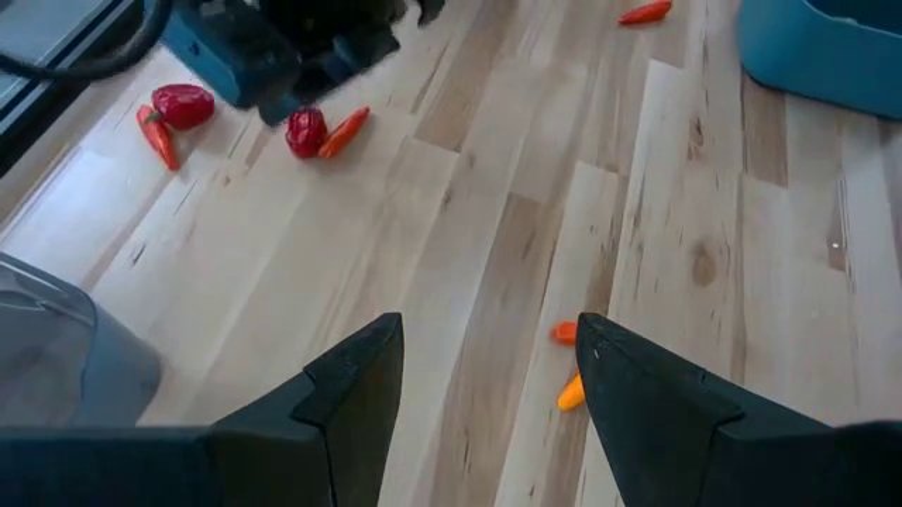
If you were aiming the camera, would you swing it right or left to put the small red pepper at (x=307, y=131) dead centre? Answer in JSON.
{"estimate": "left"}
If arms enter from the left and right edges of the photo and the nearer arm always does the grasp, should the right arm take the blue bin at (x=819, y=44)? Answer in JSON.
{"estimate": "yes"}
